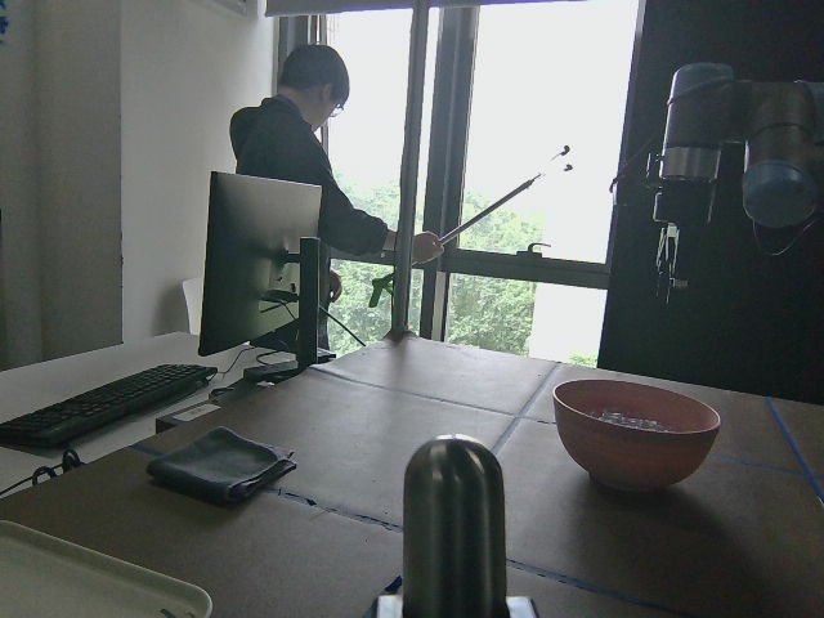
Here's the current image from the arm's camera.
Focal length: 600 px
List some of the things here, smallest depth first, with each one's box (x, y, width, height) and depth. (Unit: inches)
1. beige tray: [0, 521, 212, 97], 19.0 in
2. pink bowl: [554, 380, 166, 111], 25.9 in
3. gray cloth: [147, 427, 149, 76], 26.5 in
4. black keyboard: [0, 364, 216, 83], 38.0 in
5. computer monitor: [198, 171, 124, 184], 45.3 in

